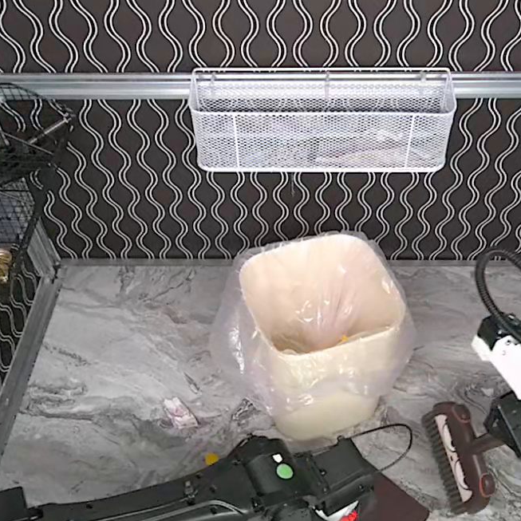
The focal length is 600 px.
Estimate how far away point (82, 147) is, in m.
1.067
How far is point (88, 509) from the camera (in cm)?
46.5
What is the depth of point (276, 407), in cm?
81.5
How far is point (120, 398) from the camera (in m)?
1.026
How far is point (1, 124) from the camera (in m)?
1.009
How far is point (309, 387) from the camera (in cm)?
76.1
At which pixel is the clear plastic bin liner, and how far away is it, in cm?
(317, 329), 96.1 cm
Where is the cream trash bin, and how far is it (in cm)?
(326, 312), 95.0 cm
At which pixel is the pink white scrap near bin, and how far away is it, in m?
(180, 415), 0.997 m
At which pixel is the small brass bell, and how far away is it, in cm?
(1, 258), 82.9 cm
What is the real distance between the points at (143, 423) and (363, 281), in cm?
44.9
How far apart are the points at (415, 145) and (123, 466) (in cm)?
67.9
